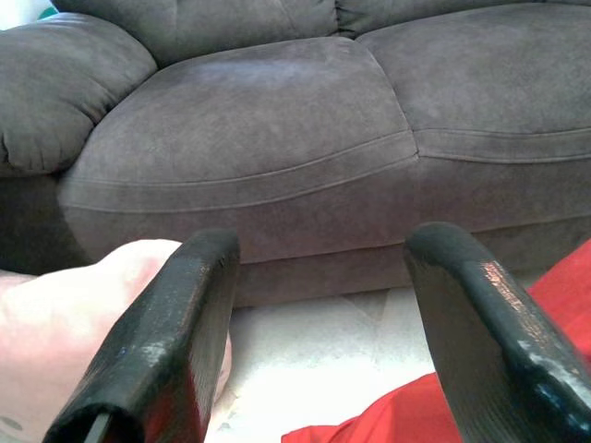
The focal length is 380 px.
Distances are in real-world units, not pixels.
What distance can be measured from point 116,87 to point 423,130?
1.866 ft

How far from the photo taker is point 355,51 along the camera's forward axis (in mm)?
730

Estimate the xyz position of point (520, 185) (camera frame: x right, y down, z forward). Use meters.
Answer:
(0.331, -0.047, 0.552)

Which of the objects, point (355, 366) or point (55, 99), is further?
point (355, 366)

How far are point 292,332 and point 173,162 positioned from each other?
42.5 centimetres

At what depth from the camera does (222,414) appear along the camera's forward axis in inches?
25.74

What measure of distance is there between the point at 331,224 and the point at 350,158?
0.107 m

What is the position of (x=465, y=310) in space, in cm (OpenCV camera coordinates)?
(3.1, 1.7, 6.9)

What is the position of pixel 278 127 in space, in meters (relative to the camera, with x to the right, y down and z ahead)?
(-0.027, -0.131, 0.543)

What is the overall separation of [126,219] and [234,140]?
0.195m

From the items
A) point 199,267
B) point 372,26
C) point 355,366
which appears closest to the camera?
point 199,267

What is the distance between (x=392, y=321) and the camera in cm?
74.9

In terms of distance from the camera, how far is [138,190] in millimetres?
535

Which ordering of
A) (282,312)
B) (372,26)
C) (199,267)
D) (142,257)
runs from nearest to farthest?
(199,267)
(142,257)
(282,312)
(372,26)

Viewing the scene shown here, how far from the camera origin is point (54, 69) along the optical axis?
1.971 ft

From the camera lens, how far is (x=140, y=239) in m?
0.562

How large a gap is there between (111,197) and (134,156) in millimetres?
67

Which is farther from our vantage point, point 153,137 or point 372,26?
point 372,26

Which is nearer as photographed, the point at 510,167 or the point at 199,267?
the point at 199,267

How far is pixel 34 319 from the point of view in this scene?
0.516m

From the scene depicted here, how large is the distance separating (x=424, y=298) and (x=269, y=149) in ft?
1.510

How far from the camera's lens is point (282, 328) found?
2.559 ft

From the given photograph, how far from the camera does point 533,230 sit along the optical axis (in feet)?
2.057
